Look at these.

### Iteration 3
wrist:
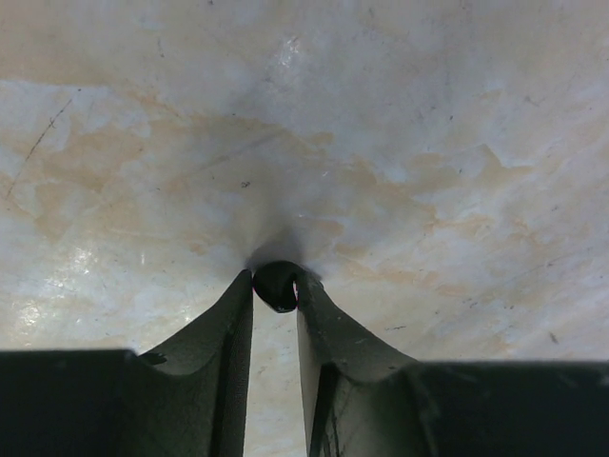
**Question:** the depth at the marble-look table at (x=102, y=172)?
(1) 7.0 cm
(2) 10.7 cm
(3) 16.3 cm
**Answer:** 2

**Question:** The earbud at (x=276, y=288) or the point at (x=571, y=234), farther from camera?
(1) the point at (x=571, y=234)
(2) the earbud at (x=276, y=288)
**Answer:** 1


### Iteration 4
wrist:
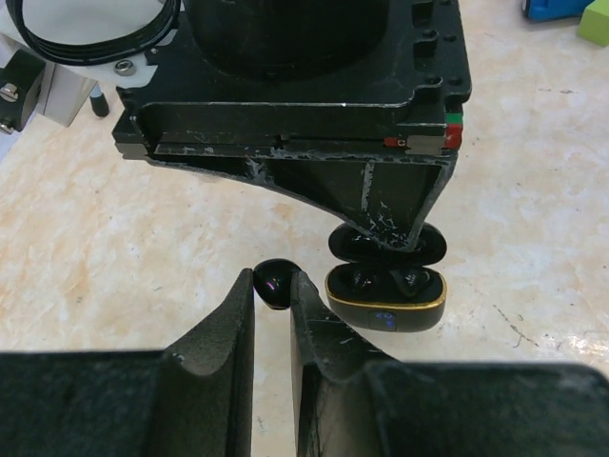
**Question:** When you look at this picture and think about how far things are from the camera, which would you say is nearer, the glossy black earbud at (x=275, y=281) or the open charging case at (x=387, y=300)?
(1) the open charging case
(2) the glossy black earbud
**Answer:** 2

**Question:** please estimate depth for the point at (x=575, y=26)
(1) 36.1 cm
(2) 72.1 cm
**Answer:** 1

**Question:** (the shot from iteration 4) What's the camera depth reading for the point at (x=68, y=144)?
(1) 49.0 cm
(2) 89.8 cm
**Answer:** 1

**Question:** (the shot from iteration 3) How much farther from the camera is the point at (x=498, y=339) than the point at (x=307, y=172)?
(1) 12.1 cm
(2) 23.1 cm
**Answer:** 1

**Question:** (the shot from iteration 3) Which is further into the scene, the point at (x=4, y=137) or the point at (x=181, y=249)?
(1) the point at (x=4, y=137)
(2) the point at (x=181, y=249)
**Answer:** 2

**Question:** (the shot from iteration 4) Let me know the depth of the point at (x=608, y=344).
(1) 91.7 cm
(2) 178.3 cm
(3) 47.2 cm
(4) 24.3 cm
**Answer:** 4

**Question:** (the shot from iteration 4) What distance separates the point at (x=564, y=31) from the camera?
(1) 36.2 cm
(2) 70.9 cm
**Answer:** 1

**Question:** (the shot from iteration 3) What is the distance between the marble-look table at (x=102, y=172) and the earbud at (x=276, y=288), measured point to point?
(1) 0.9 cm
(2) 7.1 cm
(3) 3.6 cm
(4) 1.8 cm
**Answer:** 2

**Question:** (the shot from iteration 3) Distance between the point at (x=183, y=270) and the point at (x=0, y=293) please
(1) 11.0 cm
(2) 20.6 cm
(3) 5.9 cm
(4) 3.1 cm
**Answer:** 3

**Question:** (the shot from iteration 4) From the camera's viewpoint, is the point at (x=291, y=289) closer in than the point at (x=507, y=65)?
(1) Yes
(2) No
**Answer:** 1

